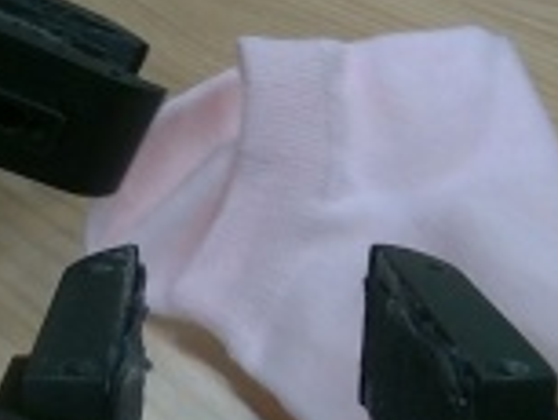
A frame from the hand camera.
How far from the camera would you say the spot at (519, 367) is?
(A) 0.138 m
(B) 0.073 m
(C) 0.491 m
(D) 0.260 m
B
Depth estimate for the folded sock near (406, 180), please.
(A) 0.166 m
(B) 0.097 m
A
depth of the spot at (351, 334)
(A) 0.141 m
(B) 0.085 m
A
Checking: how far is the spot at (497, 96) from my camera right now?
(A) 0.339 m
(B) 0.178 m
B
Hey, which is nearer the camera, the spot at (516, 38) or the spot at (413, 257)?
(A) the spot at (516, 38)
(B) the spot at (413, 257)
B
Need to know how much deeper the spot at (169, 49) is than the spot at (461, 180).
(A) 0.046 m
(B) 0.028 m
A
